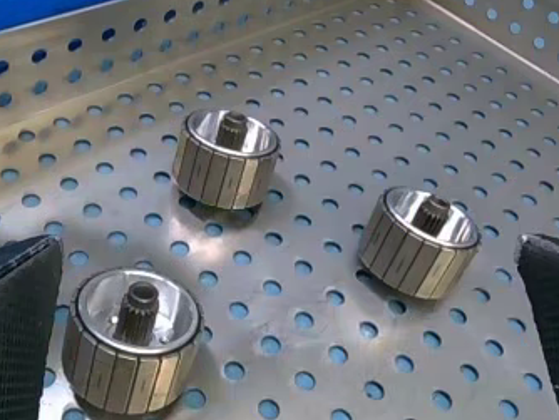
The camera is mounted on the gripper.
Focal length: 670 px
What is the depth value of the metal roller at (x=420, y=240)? 20.5 cm
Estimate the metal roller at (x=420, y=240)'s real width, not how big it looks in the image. 3.3 cm
